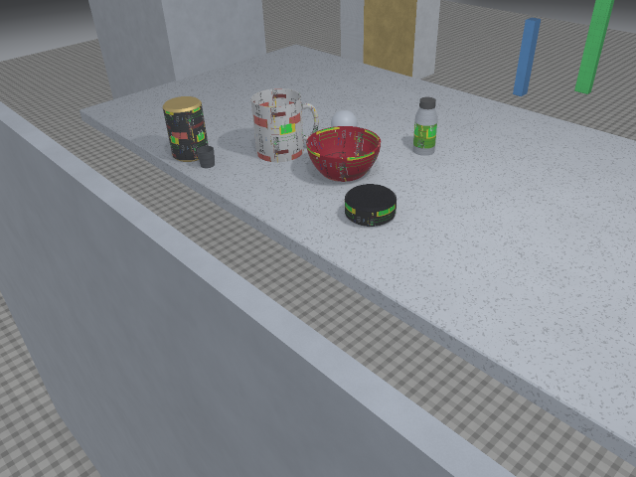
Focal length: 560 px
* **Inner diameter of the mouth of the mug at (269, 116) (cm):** 9.3 cm
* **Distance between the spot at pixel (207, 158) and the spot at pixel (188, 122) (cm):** 7.5 cm
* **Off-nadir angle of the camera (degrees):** 55 degrees
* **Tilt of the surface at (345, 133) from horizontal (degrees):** 79 degrees
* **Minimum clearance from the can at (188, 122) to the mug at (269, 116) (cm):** 9.6 cm
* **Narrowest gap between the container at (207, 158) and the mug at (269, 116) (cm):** 8.4 cm
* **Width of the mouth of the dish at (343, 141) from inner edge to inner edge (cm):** 13.0 cm
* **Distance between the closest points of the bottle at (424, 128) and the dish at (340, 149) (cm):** 8.8 cm
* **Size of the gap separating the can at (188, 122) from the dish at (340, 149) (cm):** 21.4 cm
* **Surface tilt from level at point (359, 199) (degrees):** 0 degrees
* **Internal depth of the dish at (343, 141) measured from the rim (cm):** 5.3 cm
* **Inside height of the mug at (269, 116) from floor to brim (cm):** 11.0 cm
